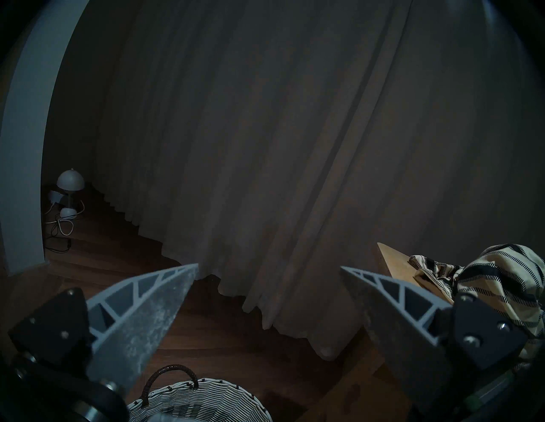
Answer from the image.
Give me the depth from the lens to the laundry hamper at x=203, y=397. Close to 0.413 metres.
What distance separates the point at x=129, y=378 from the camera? Roughly 0.057 metres from the viewpoint.
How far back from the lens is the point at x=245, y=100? Approximately 0.949 metres.
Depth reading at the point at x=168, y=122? About 1.135 metres.
